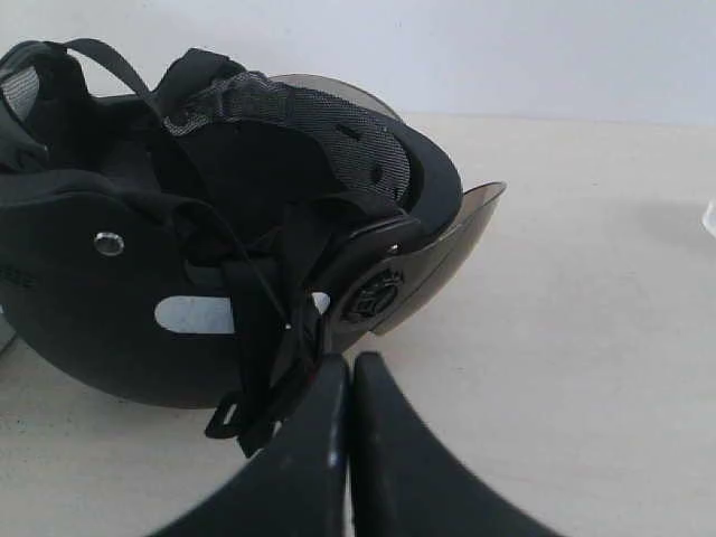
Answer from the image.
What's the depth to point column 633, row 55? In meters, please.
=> Approx. 0.637 meters.
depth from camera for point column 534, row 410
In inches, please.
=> Approx. 12.9 inches.
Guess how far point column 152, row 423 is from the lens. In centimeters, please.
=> Approx. 31.0 centimeters.
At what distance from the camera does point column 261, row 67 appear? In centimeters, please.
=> Approx. 68.5 centimeters.
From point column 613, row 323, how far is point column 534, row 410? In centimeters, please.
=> Approx. 11.0 centimeters.
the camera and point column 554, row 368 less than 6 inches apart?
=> No.
